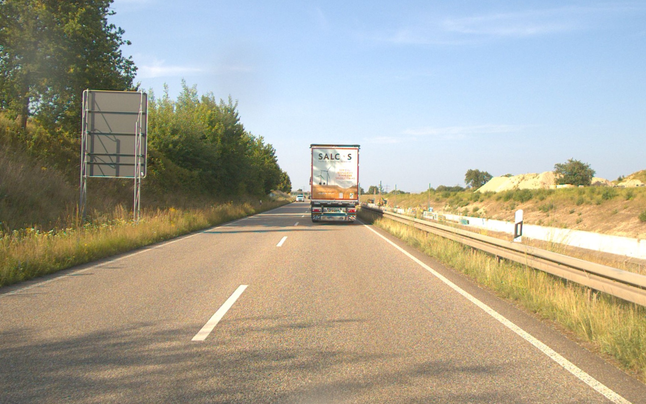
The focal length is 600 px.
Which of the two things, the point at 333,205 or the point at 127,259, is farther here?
the point at 333,205

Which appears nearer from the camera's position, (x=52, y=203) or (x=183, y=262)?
(x=183, y=262)

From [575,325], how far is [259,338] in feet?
12.0

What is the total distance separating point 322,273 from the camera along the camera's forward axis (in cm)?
1198

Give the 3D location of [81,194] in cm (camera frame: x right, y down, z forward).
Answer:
(-890, -26, 2242)

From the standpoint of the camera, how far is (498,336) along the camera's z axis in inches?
263

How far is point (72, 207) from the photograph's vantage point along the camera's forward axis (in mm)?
21152

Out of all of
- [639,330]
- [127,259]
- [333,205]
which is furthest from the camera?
[333,205]

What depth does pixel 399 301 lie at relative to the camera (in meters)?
8.85

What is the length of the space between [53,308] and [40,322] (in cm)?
91

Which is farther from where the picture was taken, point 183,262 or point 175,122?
point 175,122

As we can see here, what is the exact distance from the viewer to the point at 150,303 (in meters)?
8.66

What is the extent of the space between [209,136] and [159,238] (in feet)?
111

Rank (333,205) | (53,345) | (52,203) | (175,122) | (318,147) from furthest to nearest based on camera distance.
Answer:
(175,122), (333,205), (318,147), (52,203), (53,345)

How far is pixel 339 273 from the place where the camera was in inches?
475

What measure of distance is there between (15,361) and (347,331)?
3331 millimetres

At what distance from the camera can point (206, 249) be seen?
17136mm

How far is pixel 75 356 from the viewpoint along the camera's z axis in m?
5.80

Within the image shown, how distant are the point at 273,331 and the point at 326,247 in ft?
36.6

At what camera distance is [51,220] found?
64.8 feet

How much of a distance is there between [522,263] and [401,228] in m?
13.1

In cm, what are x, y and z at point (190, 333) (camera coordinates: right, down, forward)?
(-146, 139, 669)

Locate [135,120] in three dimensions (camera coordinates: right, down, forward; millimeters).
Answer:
(-7169, -2949, 23104)
